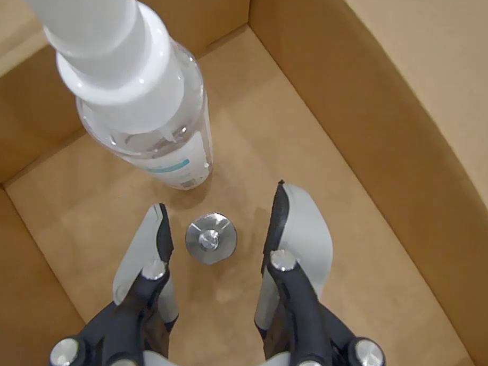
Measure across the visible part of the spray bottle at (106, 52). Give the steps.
Actual span ≈ 2.6 cm
Endpoints: (61, 78), (162, 22)
Span in the image = sqrt((162 - 61)^2 + (78 - 22)^2) = 115 px
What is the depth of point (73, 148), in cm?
17.2
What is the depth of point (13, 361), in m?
0.110
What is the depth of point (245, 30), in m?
0.174
